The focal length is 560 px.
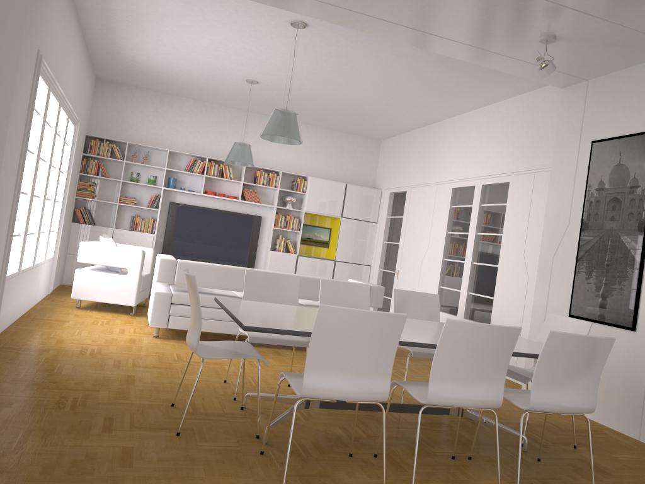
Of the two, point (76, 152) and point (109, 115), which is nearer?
point (76, 152)

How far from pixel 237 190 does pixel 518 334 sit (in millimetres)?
7729

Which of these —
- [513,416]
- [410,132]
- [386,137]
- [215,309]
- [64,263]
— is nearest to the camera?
[513,416]

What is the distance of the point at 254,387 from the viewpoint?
4.53 metres

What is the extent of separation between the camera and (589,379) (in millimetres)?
3266

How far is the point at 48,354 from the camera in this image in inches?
181

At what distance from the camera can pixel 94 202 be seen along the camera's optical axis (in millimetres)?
9449

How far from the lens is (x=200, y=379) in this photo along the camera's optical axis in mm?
4516

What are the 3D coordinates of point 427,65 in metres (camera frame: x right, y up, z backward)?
(1.24, 1.94, -6.58)

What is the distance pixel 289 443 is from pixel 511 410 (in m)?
3.01

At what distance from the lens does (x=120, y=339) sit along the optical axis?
5.56m

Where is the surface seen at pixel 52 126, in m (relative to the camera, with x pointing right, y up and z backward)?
(-3.04, 1.16, -6.29)

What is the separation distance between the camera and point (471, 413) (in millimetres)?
4059

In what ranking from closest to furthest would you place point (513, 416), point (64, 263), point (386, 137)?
point (513, 416) → point (64, 263) → point (386, 137)

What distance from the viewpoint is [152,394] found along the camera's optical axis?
3929 millimetres

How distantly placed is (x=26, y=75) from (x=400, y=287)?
6.55 m

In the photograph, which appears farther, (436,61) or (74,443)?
(436,61)

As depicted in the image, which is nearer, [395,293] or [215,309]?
[395,293]

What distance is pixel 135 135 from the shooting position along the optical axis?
31.9 ft

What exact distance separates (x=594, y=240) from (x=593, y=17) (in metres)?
2.07

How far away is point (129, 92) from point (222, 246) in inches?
123

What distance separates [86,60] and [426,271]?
5887 mm

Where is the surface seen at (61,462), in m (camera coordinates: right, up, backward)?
(-1.25, -1.11, -2.67)
